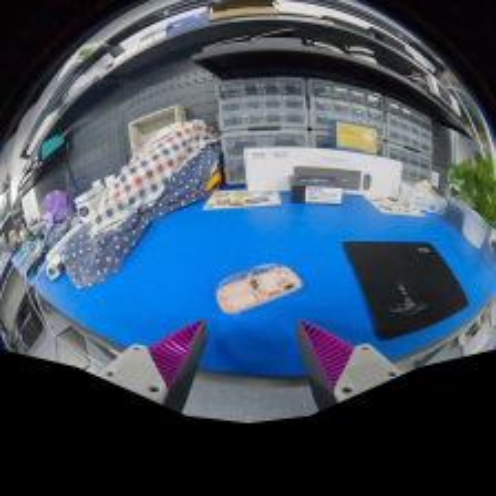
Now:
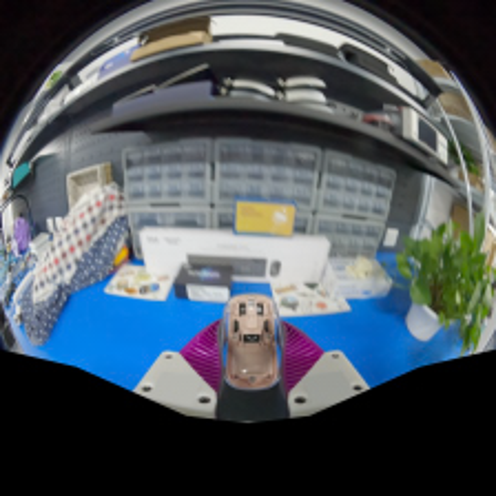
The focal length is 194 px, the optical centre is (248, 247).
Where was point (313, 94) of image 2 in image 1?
[369, 58]
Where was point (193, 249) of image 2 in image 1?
[300, 161]
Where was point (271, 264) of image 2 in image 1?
[364, 177]
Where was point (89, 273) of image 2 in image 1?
[180, 194]
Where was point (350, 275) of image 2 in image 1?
[421, 189]
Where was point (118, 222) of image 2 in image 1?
[210, 147]
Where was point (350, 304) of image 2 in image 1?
[425, 213]
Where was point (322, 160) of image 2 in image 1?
[384, 103]
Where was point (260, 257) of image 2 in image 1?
[356, 170]
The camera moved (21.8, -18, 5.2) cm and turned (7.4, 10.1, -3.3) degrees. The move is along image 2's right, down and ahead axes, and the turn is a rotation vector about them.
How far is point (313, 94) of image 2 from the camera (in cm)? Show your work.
Match in image 1: (369, 58)
Lens distortion: too large to triangulate
Depth ~ 35.1 cm
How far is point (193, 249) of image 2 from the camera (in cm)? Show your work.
Match in image 1: (300, 161)
Lens distortion: too large to triangulate
Depth ~ 51.5 cm
